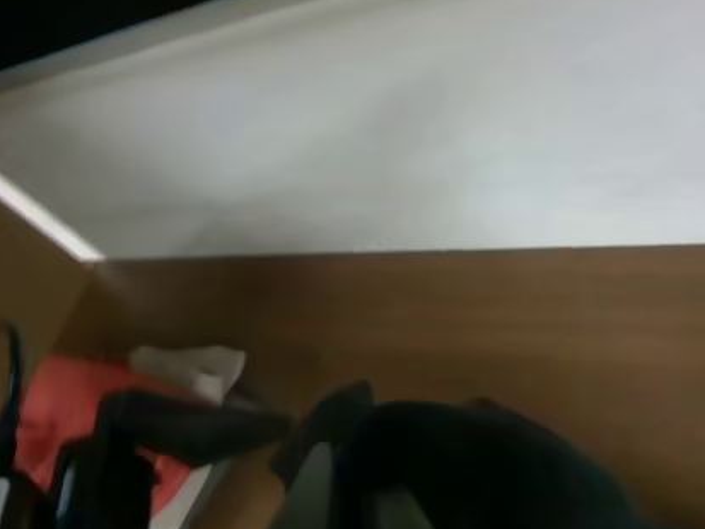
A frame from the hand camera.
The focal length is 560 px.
<question>Is the camera more than 30 cm away from pixel x=127, y=120?</question>
<answer>Yep</answer>
<question>Camera distance of pixel x=195, y=55? Tell me briefly.</question>
<answer>Maybe 59.5 cm.</answer>
<question>Quick check: how far is pixel x=17, y=526 from pixel x=190, y=115? Tell me briefly.</question>
<answer>Estimated: 56.7 cm.</answer>
<question>Distance of pixel x=396, y=133 relative to pixel x=195, y=55? Tell me briefly.</question>
<answer>Best guess: 23.3 cm.</answer>
<question>What is the distance between the camera and pixel x=396, y=133? Tell me briefly.</question>
<answer>Maybe 60.9 cm.</answer>
<question>Give the 3D distance separating pixel x=671, y=488 and pixel x=652, y=9. Tell me briefly.</question>
<answer>Best guess: 41.5 cm.</answer>
<question>How far away from the viewer does pixel x=652, y=9 sit? Tell me briefly.</question>
<answer>42.6 cm, roughly.</answer>
<question>Does pixel x=17, y=526 or pixel x=671, y=488 sit farther from the camera? Tell me briefly.</question>
<answer>Pixel x=671, y=488, I'd say.</answer>
